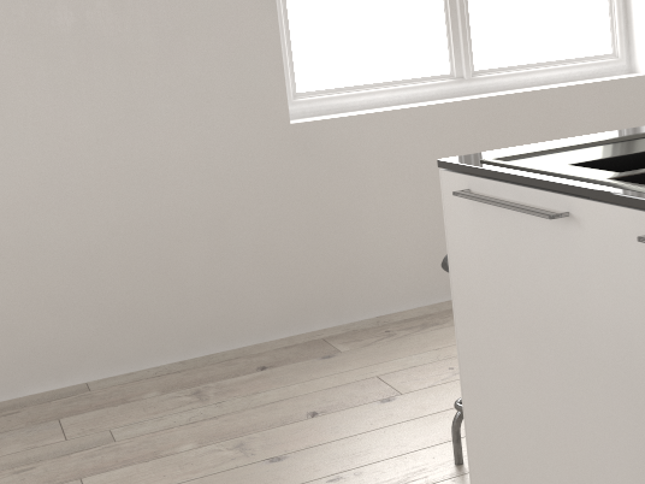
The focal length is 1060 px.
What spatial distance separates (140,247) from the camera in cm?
403

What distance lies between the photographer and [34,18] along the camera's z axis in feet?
12.4

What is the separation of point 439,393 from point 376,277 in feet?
3.34

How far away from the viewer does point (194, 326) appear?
414 cm

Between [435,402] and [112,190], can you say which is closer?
[435,402]

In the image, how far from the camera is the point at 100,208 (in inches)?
156

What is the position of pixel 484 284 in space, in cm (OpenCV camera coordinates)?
(32, 9, 212)

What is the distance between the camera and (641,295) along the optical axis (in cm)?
161

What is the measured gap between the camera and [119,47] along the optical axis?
389 centimetres

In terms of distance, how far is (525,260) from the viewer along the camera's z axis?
6.36 feet

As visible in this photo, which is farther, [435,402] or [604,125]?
[604,125]

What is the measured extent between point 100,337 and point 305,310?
2.56ft

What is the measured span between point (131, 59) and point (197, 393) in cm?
121

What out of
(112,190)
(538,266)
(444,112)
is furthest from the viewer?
(444,112)

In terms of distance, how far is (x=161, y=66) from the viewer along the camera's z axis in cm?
395

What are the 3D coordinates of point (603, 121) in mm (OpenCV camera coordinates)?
(1250, -535, 4620)

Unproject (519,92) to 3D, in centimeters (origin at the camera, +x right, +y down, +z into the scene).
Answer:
(84, -64, 446)

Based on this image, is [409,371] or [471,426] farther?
[409,371]

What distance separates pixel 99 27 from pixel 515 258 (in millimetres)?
2350

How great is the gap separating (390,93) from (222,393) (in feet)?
4.85

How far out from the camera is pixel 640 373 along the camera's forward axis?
165 cm

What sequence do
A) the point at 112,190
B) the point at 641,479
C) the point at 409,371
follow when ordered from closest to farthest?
the point at 641,479
the point at 409,371
the point at 112,190

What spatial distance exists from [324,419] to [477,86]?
6.12 ft
